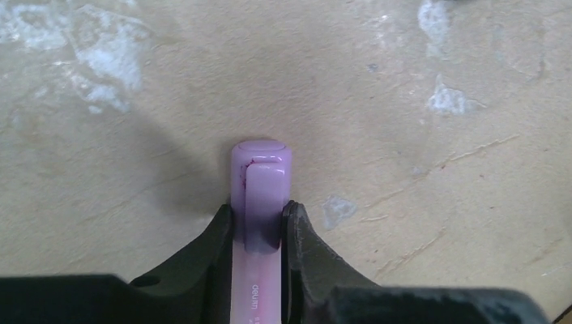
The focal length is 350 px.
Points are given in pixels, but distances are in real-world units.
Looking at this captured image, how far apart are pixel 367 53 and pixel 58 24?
0.110m

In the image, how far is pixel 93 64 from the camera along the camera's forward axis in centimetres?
11.9

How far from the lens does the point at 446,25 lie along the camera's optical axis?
0.139 meters

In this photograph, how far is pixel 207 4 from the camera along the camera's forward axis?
4.68 inches

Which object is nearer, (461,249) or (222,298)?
(222,298)

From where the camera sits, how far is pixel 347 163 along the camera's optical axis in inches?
6.06

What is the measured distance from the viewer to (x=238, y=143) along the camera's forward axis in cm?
13.6

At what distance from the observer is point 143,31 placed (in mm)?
118

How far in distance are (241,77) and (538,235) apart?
0.188 m

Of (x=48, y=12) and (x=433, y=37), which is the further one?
(x=433, y=37)

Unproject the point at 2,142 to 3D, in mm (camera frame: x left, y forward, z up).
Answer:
(102, 122, 7)

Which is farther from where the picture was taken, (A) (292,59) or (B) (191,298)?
(A) (292,59)

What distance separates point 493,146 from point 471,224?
0.144 ft

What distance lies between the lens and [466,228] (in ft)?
0.603

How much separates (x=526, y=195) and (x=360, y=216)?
9.3 centimetres

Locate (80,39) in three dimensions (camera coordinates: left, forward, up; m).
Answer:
(0.069, 0.115, 0.042)

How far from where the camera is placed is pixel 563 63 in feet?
0.515

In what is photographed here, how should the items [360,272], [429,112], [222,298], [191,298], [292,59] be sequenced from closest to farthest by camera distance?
[191,298]
[222,298]
[292,59]
[429,112]
[360,272]

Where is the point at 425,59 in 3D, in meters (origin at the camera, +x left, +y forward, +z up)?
(-0.058, 0.143, 0.043)

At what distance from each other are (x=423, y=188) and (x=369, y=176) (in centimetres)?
3.0

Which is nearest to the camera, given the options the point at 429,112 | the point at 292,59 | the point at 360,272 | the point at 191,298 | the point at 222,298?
the point at 191,298

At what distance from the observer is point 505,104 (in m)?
0.159

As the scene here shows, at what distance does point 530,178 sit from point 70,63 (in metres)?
0.214
